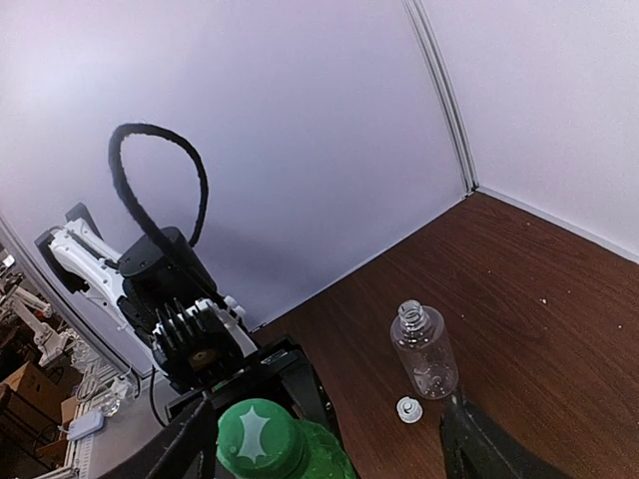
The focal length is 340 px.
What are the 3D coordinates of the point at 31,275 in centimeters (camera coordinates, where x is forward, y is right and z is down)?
(53.6, -63.0, 8.2)

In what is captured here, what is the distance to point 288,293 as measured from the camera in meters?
0.766

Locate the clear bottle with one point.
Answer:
[424, 349]

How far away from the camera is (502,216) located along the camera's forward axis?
0.677 m

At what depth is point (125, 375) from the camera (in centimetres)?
69.9

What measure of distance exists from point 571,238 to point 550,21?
39.4cm

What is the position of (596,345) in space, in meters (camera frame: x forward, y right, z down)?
(0.357, 0.388, 0.154)

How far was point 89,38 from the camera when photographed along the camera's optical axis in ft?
1.438

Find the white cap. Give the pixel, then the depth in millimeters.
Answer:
(407, 409), 412 millimeters

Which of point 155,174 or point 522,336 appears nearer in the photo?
point 522,336

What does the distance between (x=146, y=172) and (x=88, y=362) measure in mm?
726

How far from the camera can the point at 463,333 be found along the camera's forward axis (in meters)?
0.497

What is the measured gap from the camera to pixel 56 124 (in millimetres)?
473

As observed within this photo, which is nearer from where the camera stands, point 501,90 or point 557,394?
point 557,394

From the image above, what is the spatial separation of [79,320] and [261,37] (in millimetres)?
718

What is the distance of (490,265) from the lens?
58.3 centimetres

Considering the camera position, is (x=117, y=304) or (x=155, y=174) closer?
(x=117, y=304)

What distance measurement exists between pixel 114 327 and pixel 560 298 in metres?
0.901

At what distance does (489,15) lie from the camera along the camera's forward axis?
478 millimetres
